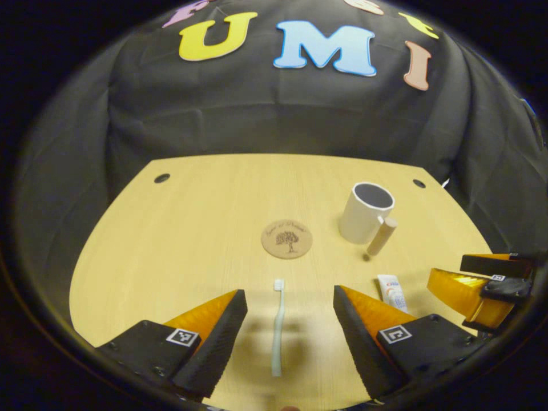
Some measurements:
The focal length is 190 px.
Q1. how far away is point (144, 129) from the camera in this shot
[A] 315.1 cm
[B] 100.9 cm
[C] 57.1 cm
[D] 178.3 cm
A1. [C]

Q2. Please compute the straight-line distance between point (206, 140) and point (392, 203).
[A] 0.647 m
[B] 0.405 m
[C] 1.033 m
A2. [A]

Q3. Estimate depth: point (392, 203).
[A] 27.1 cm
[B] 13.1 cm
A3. [A]

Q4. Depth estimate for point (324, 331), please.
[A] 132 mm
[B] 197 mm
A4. [B]

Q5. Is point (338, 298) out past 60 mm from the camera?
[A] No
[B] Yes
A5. [B]

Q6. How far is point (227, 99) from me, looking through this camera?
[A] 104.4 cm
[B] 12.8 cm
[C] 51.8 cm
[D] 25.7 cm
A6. [C]

